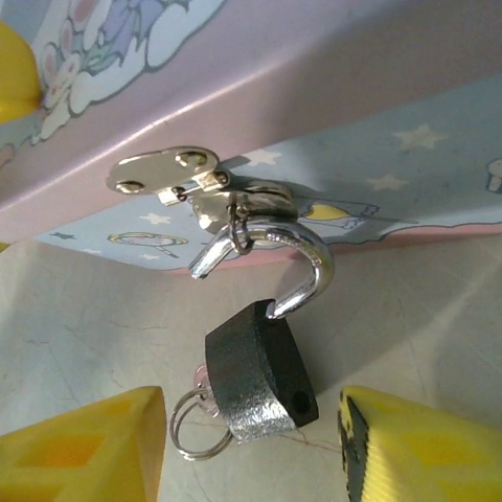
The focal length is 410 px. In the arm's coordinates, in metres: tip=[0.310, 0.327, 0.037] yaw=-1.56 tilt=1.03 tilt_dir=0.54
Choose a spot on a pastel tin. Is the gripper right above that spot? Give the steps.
Pastel tin: at (416, 137)
Going straight down, the gripper lands at: (258, 407)
Gap right in the image: about 0.051 m
Gap up in the image: about 0.034 m
Image right, in the arm's axes = (cos(yaw), sin(yaw)) = (cos(-1.56), sin(-1.56)) = (0.011, -1.000)
Image up, in the arm's axes = (-sin(yaw), cos(yaw)) = (1.000, 0.011)
Move = gap right * image right + gap up * image up = 0.051 * (0.011, -1.000) + 0.034 * (1.000, 0.011) = (0.035, -0.051) m
Target = tip + move = (0.310, 0.327) + (0.035, -0.051) = (0.345, 0.276) m
Length of the move = sqrt(0.035^2 + (-0.051)^2) = 0.062 m
Lined up (within 0.02 m)? 0.062 >= 0.02, so no
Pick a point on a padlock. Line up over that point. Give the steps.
Padlock: at (254, 370)
Going straight down, the gripper lands at: (258, 407)
Gap right in the image: about 0.000 m
Gap up in the image: about 0.008 m
Image right, in the arm's axes = (cos(yaw), sin(yaw)) = (cos(-1.56), sin(-1.56)) = (0.011, -1.000)
Image up, in the arm's axes = (-sin(yaw), cos(yaw)) = (1.000, 0.011)
Move = gap right * image right + gap up * image up = 0.000 * (0.011, -1.000) + 0.008 * (1.000, 0.011) = (0.008, 0.000) m
Target = tip + move = (0.310, 0.327) + (0.008, 0.000) = (0.318, 0.327) m
Length of the move = sqrt(0.008^2 + 0.000^2) = 0.008 m
Lined up before moving (within 0.02 m)? 0.008 < 0.02, so yes
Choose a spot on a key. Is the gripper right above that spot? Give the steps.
Key: at (198, 380)
Going straight down, the gripper lands at: (258, 407)
Gap right in the image: about -0.043 m
Gap up in the image: about 0.009 m
Image right, in the arm's axes = (cos(yaw), sin(yaw)) = (cos(-1.56), sin(-1.56)) = (0.011, -1.000)
Image up, in the arm's axes = (-sin(yaw), cos(yaw)) = (1.000, 0.011)
Move = gap right * image right + gap up * image up = -0.043 * (0.011, -1.000) + 0.009 * (1.000, 0.011) = (0.009, 0.043) m
Target = tip + move = (0.310, 0.327) + (0.009, 0.043) = (0.319, 0.370) m
Length of the move = sqrt(0.009^2 + 0.043^2) = 0.044 m
Lined up (within 0.02 m)? 0.044 >= 0.02, so no
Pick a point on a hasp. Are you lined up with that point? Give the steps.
Hasp: at (166, 173)
Going straight down, the gripper lands at: (258, 407)
Gap right in the image: about 0.016 m, after correcting for the viewing angle (in raw pixels, the point is left of the landing spot)
Gap up in the image: about 0.036 m
Image right, in the arm's axes = (cos(yaw), sin(yaw)) = (cos(-1.56), sin(-1.56)) = (0.011, -1.000)
Image up, in the arm's axes = (-sin(yaw), cos(yaw)) = (1.000, 0.011)
Move = gap right * image right + gap up * image up = 0.016 * (0.011, -1.000) + 0.036 * (1.000, 0.011) = (0.036, -0.016) m
Target = tip + move = (0.310, 0.327) + (0.036, -0.016) = (0.346, 0.311) m
Length of the move = sqrt(0.036^2 + (-0.016)^2) = 0.039 m
Lined up (within 0.02 m)? 0.039 >= 0.02, so no
